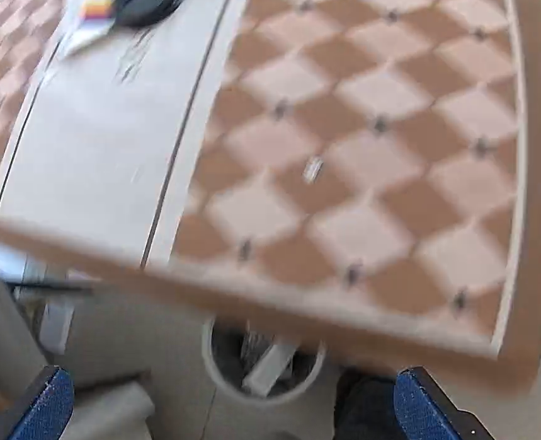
<question>Point to the white trash bin, then give the depth in m. Write 'null' for anything that's not in the picture.</question>
<answer><267, 367>, 0.777 m</answer>
